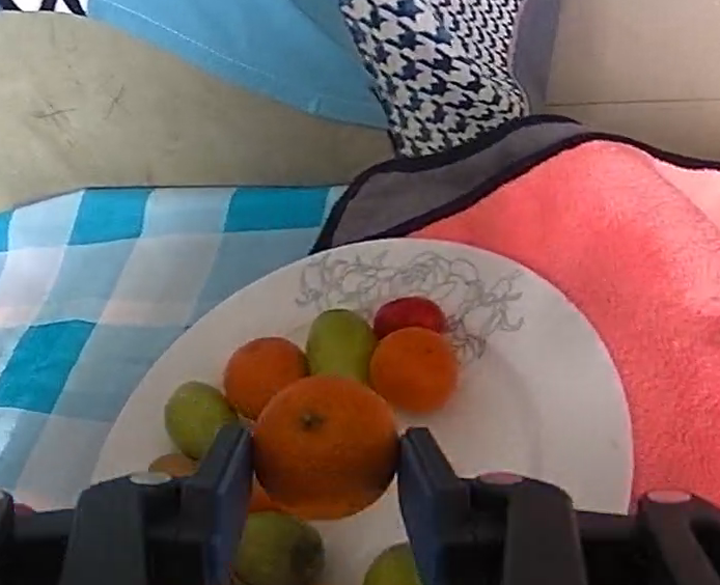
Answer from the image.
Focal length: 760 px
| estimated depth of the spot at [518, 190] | 296 millimeters |
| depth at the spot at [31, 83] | 394 millimeters |
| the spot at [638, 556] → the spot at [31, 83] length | 405 millimeters |
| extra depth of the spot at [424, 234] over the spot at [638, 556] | 230 millimeters |
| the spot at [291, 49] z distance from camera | 344 millimeters |
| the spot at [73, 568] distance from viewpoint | 72 millimeters |
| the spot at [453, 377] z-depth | 261 millimeters |
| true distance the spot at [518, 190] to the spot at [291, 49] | 128 millimeters |
